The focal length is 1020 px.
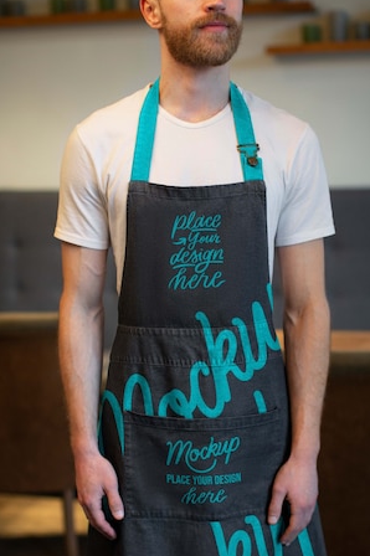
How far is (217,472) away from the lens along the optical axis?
165cm

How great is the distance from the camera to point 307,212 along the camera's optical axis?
5.62ft

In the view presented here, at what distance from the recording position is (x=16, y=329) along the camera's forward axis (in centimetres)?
303

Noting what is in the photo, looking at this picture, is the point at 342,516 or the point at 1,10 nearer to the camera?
the point at 342,516

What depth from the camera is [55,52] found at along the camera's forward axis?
4972 millimetres

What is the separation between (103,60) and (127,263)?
3392 mm

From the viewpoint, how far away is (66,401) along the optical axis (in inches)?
69.5

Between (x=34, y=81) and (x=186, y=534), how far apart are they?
12.1 ft

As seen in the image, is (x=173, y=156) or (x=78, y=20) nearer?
(x=173, y=156)

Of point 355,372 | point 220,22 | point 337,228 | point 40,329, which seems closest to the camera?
point 220,22

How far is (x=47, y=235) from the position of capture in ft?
15.7

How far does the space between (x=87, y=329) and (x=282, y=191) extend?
1.33 feet

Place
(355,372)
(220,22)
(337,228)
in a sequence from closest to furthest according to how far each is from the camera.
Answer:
1. (220,22)
2. (355,372)
3. (337,228)

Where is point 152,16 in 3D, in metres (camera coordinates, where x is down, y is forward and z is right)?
(-0.44, 1.74, -0.06)

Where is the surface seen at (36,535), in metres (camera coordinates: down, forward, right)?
(0.93, 3.70, -0.54)

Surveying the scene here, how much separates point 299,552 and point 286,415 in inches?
9.3

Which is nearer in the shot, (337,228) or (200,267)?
(200,267)

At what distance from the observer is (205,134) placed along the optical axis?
1.70 metres

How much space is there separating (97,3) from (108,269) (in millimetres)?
1281

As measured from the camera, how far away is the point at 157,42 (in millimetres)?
4830

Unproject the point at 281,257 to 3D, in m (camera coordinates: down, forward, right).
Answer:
(-0.04, 1.77, 0.17)

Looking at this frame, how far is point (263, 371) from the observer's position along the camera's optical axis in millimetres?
1680

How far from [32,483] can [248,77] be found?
2.32m
